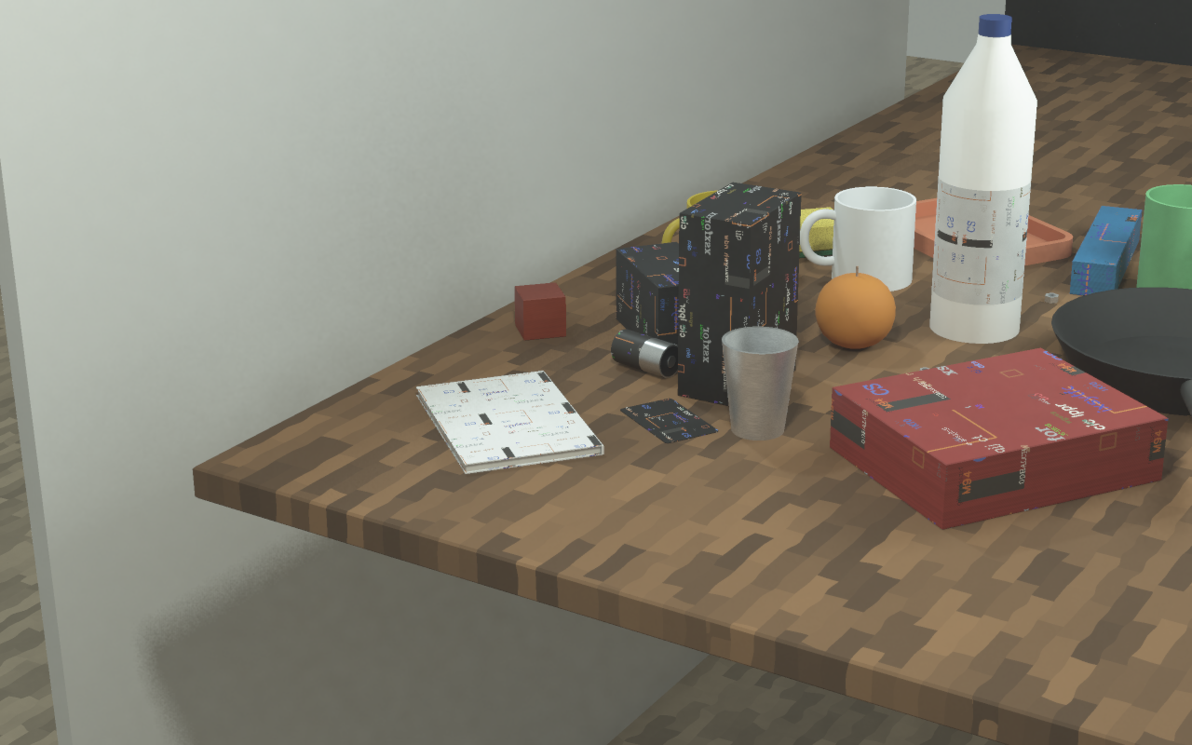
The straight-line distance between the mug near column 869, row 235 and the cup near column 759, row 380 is 0.41 m.
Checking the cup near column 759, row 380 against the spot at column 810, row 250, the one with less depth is the cup near column 759, row 380.
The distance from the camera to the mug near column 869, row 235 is 2.07 m.
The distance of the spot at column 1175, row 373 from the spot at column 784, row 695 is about 1.23 m.
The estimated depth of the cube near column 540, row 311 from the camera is 1.96 m.
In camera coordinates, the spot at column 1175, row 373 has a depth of 1.87 m.
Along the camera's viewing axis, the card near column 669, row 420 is 1.78 m out.
